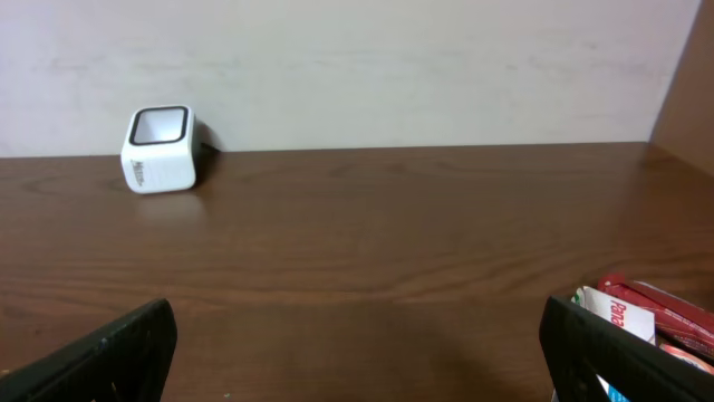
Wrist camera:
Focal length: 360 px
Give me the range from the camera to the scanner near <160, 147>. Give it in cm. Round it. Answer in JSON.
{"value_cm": 46}
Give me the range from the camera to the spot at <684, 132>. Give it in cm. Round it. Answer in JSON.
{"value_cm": 57}
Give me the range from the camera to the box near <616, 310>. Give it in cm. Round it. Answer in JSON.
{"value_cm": 29}
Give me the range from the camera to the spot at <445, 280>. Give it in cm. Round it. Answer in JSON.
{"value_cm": 35}
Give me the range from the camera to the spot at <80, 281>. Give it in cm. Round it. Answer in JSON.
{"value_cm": 35}
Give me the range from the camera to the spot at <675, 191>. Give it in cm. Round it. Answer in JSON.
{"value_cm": 49}
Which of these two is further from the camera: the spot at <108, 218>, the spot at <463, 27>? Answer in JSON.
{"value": "spot at <463, 27>"}
